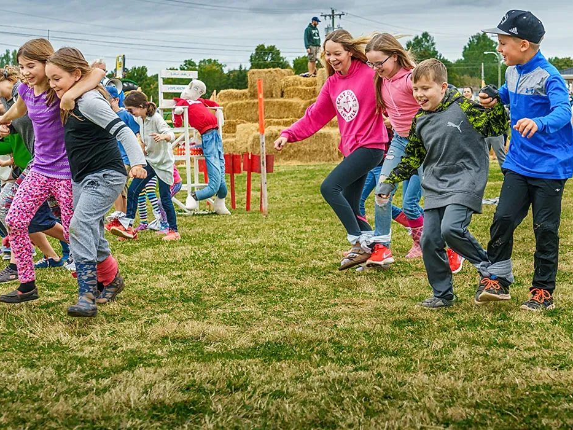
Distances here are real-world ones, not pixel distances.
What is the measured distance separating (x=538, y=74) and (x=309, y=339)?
2.14m

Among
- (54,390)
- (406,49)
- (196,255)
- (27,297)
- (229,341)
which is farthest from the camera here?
(196,255)

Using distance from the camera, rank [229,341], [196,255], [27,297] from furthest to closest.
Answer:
[196,255] > [27,297] > [229,341]

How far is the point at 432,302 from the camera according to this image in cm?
512

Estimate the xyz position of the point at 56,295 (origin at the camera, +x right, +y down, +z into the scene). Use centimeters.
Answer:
(-174, 61, 584)

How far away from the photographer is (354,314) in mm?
4979

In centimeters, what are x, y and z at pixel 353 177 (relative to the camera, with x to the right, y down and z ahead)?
(54, -30, 619)

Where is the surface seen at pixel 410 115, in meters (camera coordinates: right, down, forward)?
(0.97, -0.78, 6.02)

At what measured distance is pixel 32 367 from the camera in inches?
155

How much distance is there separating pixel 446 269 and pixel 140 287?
242 cm

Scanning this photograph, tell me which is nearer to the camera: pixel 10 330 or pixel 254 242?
pixel 10 330

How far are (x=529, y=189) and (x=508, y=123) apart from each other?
0.45 metres

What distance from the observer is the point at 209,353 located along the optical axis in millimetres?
4154

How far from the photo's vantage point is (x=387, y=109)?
6.09 m

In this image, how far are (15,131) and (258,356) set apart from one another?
9.71ft

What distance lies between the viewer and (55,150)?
17.4ft

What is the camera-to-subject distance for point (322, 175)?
1852 centimetres

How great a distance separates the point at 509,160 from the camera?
4.98 metres

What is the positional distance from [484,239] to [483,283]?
3270 mm

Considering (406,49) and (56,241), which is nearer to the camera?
(406,49)

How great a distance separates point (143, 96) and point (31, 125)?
158 inches

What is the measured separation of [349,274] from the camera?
6421 millimetres

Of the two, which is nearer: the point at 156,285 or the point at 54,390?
the point at 54,390
